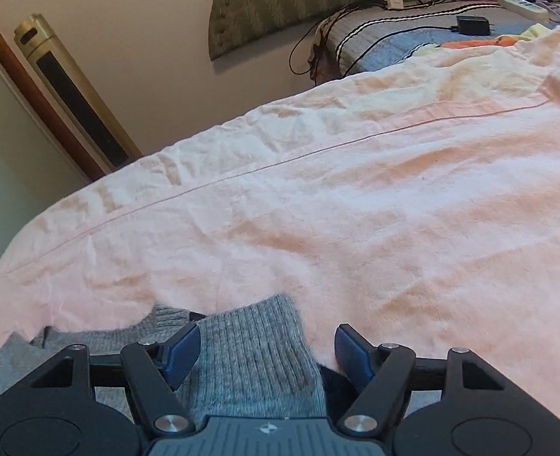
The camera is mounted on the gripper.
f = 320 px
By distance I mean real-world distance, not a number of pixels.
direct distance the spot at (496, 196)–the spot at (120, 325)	10.8 inches
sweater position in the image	(245, 323)
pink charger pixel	not found
